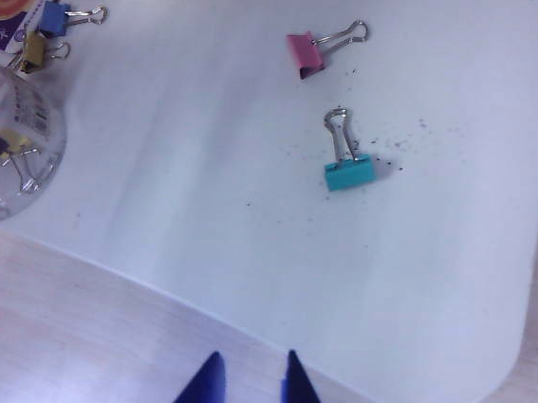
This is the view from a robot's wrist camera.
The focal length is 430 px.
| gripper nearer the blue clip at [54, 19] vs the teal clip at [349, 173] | the teal clip |
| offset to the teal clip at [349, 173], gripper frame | right 3.3 cm, down 2.9 cm, forward 13.6 cm |
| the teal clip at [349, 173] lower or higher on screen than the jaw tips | higher |
